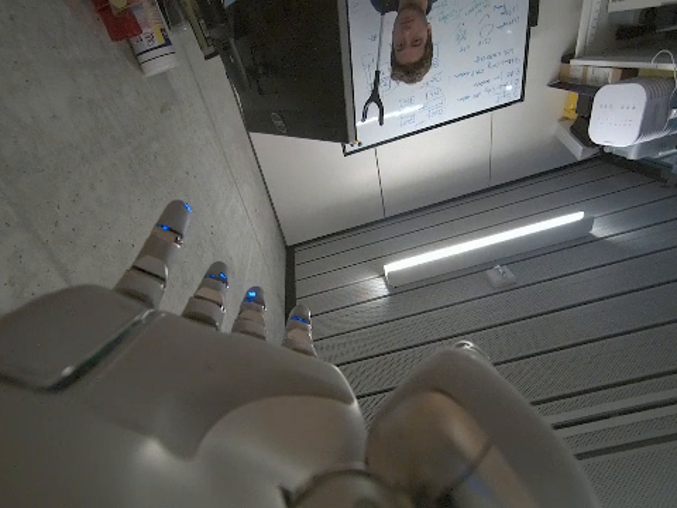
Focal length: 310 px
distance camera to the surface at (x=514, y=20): 192.2 cm.
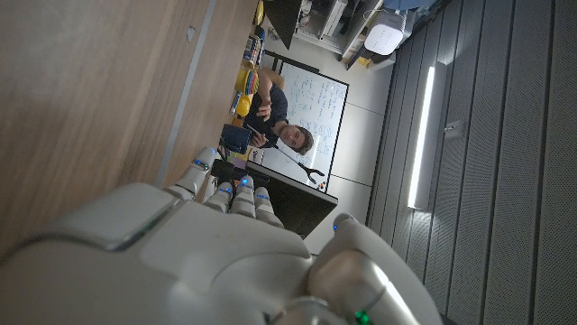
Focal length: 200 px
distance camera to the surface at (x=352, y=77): 256.4 cm.
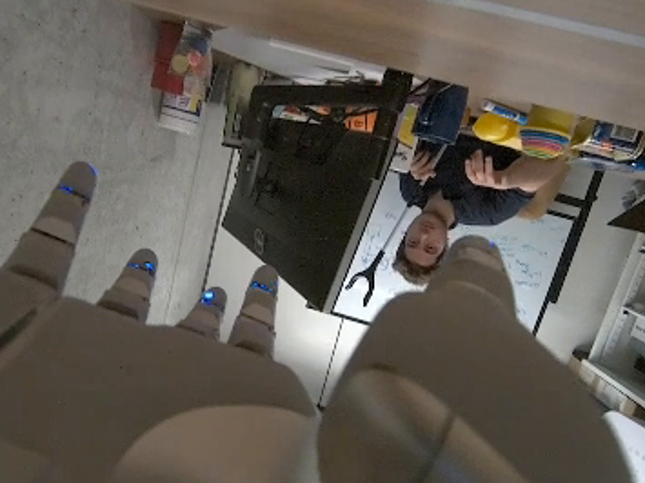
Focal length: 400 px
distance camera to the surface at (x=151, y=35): 82.2 cm.
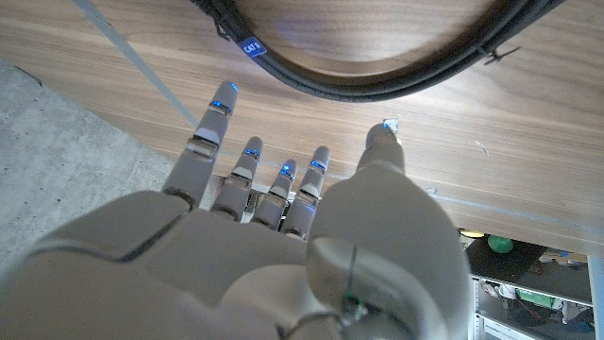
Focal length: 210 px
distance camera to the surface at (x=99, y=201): 43.4 cm.
